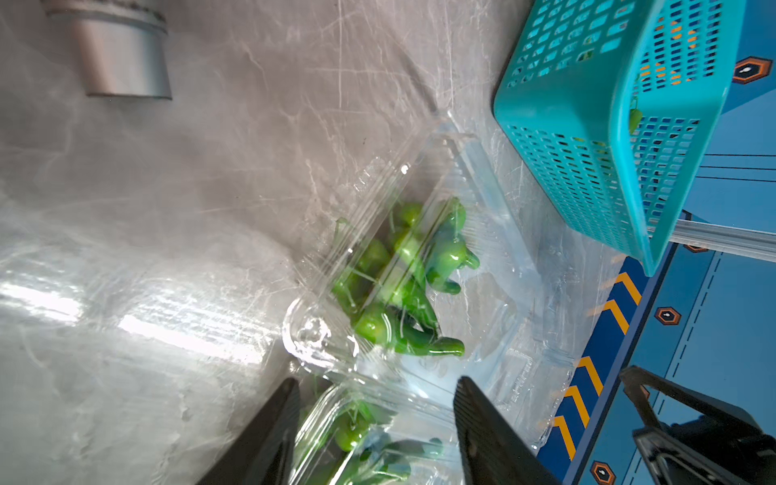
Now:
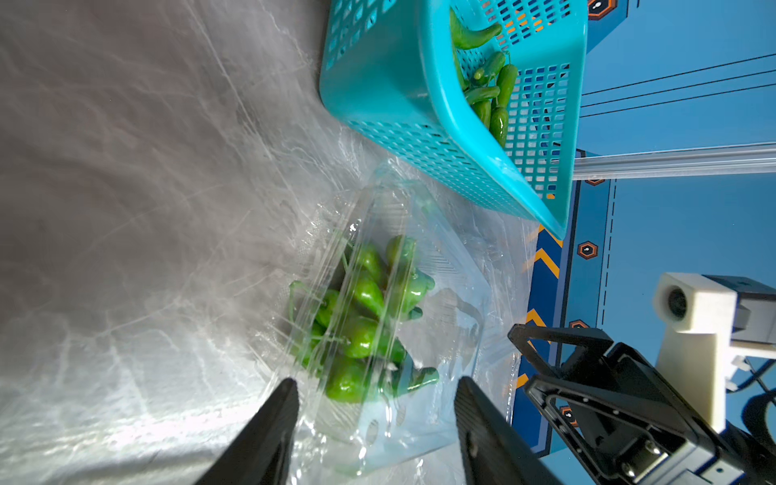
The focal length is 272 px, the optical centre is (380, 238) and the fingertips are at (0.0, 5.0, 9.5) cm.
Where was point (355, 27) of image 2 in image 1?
[545, 65]
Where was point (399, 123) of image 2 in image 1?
[556, 133]
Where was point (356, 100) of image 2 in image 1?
[523, 112]
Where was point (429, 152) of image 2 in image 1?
[563, 162]
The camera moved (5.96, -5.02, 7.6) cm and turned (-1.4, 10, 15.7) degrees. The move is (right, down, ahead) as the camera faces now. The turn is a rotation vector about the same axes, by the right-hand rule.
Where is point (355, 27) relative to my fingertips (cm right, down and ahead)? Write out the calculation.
Match in image 1: (545, 65)
Lens distortion: small
Corrected for the turn = (545, 65) rotated by (1.4, -10, -15.7) degrees = (439, 38)
Parallax in x = 439 - 355 = 84 px
Pixels from centre = 439 - 380 = 59 px
Depth = (focal length · move right - pixels from centre · move ahead) / parallax = (272 · 5.96 - 59 · 7.6) / 84 = (1621.12 - 448.4) / 84 = 1172.72 / 84 = 14.0 cm
Right of the camera ≈ -1.2 cm
Down from the camera ≈ -10.2 cm
From the fingertips = (right, down, depth) - fingertips = (-1.2, -10.2, 14.0) - (0.0, 5.0, 9.5) = (-1.2, -15.2, 4.5) cm
Would closing now pinch that exact spot? no
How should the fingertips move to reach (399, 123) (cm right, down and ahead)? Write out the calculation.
Match in image 1: (556, 133)
Lens distortion: small
Corrected for the turn = (556, 133) rotated by (1.4, -10, -15.7) degrees = (465, 99)
Parallax in x = 465 - 399 = 66 px
Pixels from centre = 465 - 380 = 85 px
Depth = (focal length · move right - pixels from centre · move ahead) / parallax = (272 · 5.96 - 85 · 7.6) / 66 = (1621.12 - 646) / 66 = 975.12 / 66 = 14.8 cm
Right of the camera ≈ 1.1 cm
Down from the camera ≈ -5.9 cm
From the fingertips = (right, down, depth) - fingertips = (1.1, -5.9, 14.8) - (0.0, 5.0, 9.5) = (1.1, -10.9, 5.3) cm
Would closing now pinch that exact spot? no
